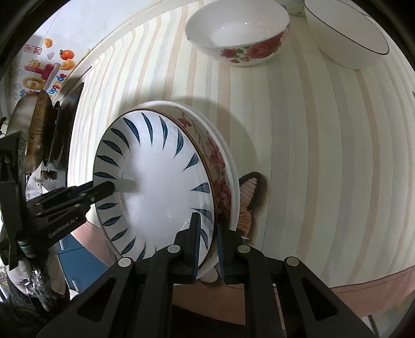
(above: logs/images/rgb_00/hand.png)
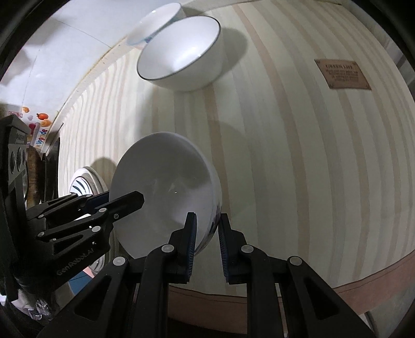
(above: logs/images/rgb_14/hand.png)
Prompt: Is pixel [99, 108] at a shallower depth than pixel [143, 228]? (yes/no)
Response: no

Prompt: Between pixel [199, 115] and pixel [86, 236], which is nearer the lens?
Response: pixel [86, 236]

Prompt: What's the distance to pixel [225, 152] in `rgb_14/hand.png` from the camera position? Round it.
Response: 17 cm

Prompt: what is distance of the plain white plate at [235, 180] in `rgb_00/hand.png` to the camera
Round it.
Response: 12 cm

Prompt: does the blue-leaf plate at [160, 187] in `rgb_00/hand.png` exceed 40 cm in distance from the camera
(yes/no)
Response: no

